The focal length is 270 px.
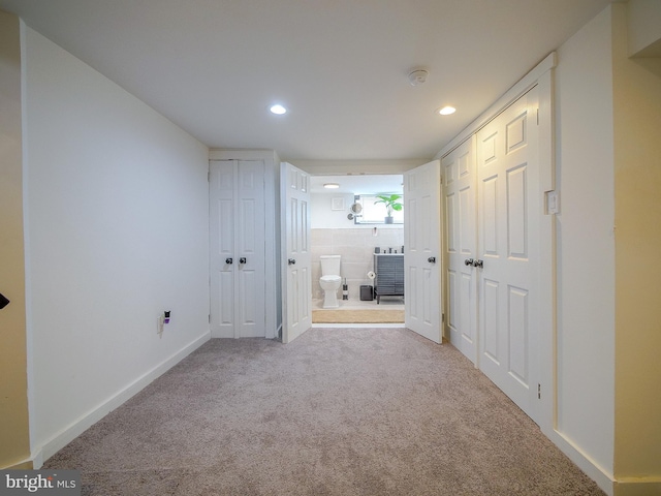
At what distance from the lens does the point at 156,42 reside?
1422 mm

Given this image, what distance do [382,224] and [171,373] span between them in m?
4.40

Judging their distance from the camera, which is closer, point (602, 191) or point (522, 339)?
point (602, 191)

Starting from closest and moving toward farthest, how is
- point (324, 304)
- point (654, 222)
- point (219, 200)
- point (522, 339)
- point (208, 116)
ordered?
point (654, 222) → point (522, 339) → point (208, 116) → point (219, 200) → point (324, 304)

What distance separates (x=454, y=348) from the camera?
9.14 feet

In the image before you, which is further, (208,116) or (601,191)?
(208,116)

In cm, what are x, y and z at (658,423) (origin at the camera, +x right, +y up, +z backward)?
(138, -74, -115)

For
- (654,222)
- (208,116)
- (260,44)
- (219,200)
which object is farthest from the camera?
(219,200)

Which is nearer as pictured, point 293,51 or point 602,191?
point 602,191

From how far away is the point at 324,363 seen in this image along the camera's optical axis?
2.47 m

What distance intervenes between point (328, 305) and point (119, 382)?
127 inches

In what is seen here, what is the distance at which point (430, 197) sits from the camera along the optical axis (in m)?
3.05

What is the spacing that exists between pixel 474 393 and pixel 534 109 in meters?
1.90

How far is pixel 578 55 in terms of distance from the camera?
4.37 feet

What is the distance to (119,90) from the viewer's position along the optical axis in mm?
1845

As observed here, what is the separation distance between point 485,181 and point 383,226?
3.41 metres

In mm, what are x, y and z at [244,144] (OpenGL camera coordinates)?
(-933, 1123, -2955)

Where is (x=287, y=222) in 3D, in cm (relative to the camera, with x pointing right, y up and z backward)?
(-47, 28, -298)

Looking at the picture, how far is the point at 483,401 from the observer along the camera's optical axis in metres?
1.85

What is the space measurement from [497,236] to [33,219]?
277 centimetres

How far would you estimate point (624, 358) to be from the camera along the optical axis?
3.76ft

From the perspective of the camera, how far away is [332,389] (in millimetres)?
2033

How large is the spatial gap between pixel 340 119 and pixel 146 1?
1434 mm
